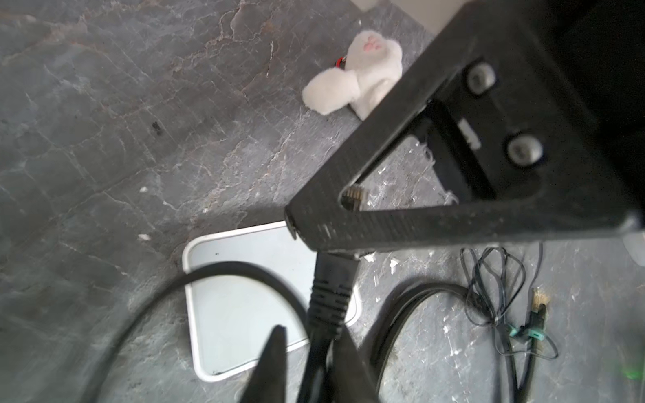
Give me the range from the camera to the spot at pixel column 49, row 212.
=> 13.7 centimeters
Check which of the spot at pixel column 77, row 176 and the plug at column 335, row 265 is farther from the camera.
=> The spot at pixel column 77, row 176
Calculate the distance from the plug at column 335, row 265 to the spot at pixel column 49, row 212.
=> 15.8 centimeters
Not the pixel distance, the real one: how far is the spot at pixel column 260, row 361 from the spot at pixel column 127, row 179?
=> 13.8 centimeters
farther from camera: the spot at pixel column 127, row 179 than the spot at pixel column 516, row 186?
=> Yes
